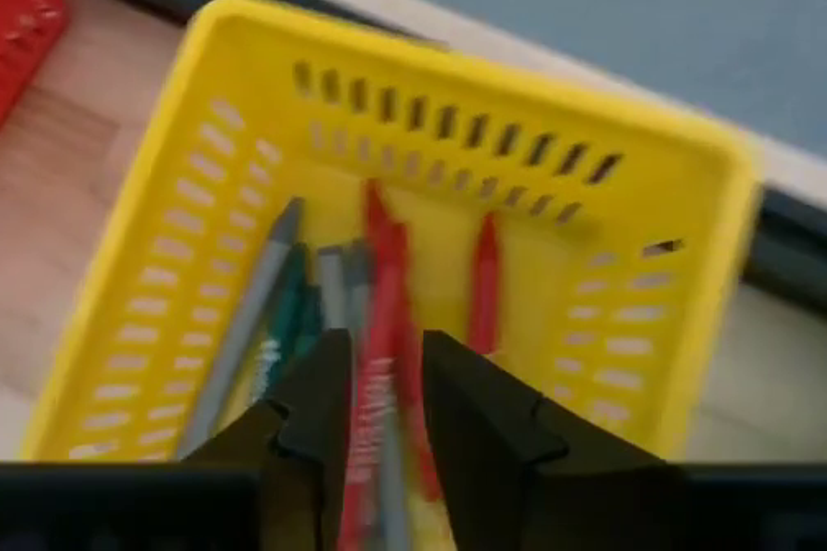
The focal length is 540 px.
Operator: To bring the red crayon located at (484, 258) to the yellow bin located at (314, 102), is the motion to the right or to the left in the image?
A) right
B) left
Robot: B
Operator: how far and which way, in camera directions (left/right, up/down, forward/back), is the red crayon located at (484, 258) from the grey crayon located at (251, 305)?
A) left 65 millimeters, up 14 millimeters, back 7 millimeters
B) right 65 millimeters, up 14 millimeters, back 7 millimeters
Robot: B
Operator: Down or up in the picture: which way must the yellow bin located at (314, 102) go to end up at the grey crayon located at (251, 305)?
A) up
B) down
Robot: B
